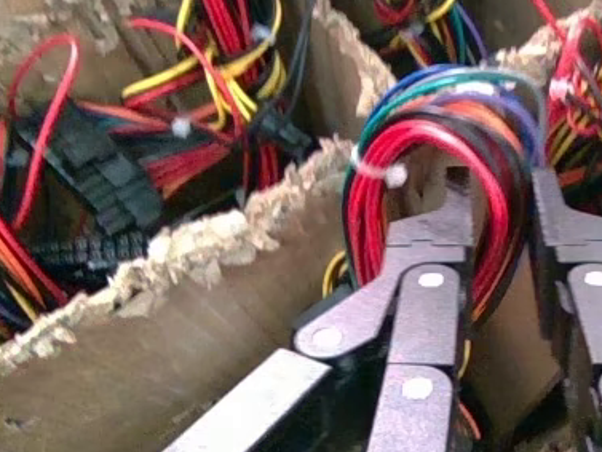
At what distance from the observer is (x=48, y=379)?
0.667 feet

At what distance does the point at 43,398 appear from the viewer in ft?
0.684

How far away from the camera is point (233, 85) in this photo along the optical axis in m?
0.222

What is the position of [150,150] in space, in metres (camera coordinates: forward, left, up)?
(0.248, 0.049, 0.026)

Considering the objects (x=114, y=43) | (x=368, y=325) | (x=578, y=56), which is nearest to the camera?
(x=368, y=325)

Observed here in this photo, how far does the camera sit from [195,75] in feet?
0.748

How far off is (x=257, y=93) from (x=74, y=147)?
0.061m

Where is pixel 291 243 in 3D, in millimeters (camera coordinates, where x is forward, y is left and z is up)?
(210, 2, -5)

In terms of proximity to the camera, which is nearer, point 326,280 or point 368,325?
point 368,325

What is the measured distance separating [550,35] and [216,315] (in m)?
0.129

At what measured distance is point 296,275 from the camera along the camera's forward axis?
0.221 meters

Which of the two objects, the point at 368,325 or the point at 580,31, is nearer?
the point at 368,325

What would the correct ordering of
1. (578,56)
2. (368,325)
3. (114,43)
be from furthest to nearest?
1. (114,43)
2. (578,56)
3. (368,325)

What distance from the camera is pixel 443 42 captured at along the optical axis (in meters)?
0.242

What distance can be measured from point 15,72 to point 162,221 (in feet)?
0.209

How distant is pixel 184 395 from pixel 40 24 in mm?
123

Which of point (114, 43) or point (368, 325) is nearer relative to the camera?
point (368, 325)

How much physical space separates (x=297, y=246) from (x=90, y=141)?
0.260ft

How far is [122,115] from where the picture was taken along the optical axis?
247 mm

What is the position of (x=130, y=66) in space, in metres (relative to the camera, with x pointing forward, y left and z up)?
(0.250, 0.056, 0.055)

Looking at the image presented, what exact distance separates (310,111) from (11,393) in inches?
4.53

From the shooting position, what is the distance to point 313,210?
20.6cm

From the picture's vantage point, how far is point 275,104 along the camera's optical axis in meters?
0.221
